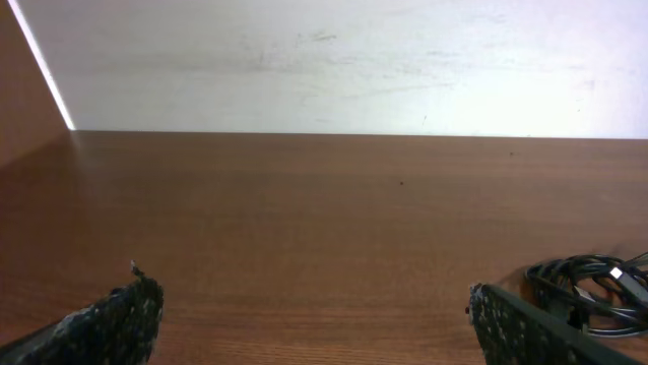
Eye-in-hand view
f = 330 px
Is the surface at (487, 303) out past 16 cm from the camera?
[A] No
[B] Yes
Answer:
A
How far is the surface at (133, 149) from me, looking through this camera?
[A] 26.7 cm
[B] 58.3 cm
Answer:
B
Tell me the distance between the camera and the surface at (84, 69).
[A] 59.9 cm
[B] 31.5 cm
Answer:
A
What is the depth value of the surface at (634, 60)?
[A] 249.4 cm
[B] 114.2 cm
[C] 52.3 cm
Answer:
C
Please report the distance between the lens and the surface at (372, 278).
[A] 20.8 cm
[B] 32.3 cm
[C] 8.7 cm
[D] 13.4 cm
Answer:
B
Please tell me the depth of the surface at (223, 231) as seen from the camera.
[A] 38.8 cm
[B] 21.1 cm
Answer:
A
